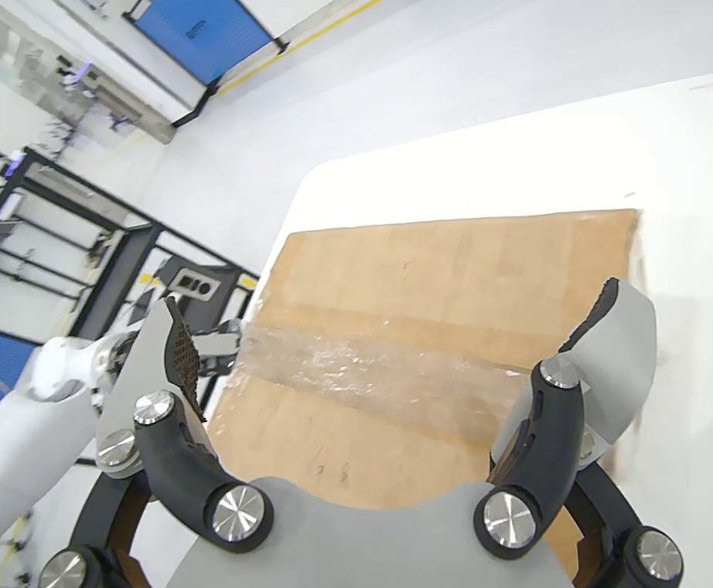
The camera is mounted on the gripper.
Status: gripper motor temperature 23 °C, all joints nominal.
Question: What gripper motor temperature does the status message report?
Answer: 23 °C

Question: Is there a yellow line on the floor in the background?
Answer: Yes, a yellow line runs along the floor near the top of the photo.

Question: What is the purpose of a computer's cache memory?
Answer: Cache memory stores frequently used data so that the processor can access it more quickly.

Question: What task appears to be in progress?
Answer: A robot appears to be handling a flat brown item with a clear plastic strip across it on a white table.

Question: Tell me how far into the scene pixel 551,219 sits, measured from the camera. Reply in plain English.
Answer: Maybe 22.1cm.

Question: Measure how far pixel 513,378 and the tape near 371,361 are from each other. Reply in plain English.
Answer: approx 10.0cm

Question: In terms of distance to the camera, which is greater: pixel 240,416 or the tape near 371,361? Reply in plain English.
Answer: It would be pixel 240,416.

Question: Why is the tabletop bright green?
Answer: The tabletop is white, not green.

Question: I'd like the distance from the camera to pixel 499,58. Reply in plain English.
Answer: The depth is 156.5cm.

